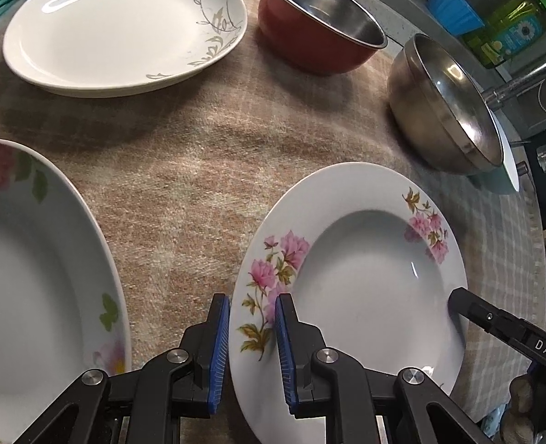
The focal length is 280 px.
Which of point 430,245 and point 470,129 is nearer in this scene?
point 430,245

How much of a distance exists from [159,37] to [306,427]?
0.898 feet

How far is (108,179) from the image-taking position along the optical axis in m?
0.134

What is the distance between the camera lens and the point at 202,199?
15.4cm

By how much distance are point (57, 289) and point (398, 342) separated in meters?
0.213

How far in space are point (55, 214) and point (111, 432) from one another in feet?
0.302

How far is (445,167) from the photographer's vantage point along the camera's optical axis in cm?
21.7

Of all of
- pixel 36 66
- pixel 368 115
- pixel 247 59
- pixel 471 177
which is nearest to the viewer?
pixel 36 66

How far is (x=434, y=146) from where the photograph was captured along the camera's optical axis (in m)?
0.200

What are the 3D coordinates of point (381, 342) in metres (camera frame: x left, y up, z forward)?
(-0.075, -0.081, 0.171)

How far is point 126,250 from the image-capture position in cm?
13.1

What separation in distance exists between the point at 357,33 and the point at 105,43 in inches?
8.41

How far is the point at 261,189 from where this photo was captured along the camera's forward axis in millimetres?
171

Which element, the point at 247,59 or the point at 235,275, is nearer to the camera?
the point at 235,275

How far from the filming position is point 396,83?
0.205m

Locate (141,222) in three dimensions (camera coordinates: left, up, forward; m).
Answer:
(0.069, 0.000, 0.138)

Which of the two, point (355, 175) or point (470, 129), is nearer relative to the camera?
point (355, 175)

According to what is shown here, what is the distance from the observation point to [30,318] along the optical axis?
0.100m

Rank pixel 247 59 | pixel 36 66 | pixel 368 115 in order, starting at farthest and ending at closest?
pixel 368 115 → pixel 247 59 → pixel 36 66

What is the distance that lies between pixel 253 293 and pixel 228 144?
93 mm

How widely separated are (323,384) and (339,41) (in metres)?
0.196

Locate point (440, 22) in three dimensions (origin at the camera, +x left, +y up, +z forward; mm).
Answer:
(-300, 347, 337)

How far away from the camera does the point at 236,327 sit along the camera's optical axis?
4.58 inches
